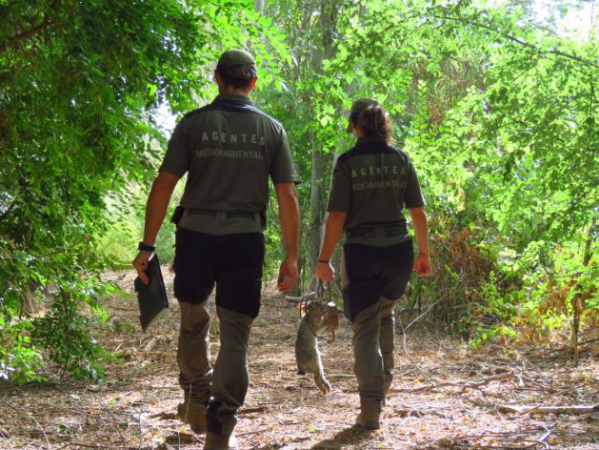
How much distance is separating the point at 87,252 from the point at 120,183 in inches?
25.5

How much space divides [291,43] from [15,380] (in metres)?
11.2

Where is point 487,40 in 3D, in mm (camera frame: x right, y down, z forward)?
(1482, -1456, 5077)

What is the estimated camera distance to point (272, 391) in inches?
211

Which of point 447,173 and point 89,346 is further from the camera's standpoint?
point 447,173

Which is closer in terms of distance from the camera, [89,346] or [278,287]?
[278,287]

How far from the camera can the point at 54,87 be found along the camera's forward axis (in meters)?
3.39

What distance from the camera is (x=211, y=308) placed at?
1049 centimetres

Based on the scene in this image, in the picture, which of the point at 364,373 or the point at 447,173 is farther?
the point at 447,173

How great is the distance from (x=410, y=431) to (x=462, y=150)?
10.7 feet

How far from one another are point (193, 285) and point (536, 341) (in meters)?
4.74

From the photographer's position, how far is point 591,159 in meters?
4.25

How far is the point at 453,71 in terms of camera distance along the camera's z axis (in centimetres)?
1287

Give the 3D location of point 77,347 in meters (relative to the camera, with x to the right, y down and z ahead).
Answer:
(-1.74, 0.96, 5.08)

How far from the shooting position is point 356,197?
4035 millimetres

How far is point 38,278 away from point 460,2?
12.3 ft

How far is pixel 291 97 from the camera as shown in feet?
41.9

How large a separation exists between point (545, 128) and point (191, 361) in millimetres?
2901

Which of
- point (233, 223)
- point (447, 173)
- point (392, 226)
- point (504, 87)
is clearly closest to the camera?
point (233, 223)

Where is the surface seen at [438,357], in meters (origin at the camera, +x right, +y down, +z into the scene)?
(1.47, 1.40, 6.80)

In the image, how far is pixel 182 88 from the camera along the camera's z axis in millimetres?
4380

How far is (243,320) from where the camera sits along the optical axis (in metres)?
3.39

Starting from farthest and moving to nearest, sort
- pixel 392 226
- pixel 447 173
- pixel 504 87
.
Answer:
pixel 447 173, pixel 504 87, pixel 392 226
